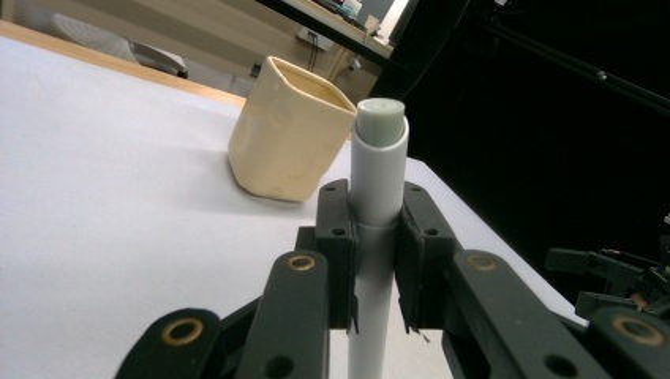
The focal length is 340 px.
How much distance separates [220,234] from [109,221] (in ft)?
0.236

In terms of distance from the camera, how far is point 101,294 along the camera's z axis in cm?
18.0

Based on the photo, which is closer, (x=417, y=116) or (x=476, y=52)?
(x=476, y=52)

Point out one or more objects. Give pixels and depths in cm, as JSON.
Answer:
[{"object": "tube", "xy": [376, 206], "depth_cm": 9.1}]

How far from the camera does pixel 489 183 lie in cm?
144.7

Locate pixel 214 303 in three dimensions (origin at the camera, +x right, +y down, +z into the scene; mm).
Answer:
(-74, 70, 209)

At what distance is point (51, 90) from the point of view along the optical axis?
295 millimetres

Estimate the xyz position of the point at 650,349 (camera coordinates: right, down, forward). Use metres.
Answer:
(0.047, 0.024, 0.051)

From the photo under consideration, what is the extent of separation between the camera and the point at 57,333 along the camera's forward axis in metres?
0.156

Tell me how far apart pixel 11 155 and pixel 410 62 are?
1535 millimetres

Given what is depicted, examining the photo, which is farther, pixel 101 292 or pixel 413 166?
pixel 413 166

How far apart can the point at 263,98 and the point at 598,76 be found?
125.2 cm

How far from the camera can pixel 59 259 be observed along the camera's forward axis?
0.183 m

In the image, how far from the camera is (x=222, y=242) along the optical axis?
25.4cm

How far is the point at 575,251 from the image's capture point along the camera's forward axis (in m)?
0.374

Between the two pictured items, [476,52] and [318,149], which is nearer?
[318,149]

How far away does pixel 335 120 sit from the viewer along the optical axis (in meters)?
0.293

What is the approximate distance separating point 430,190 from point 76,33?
174.5 centimetres
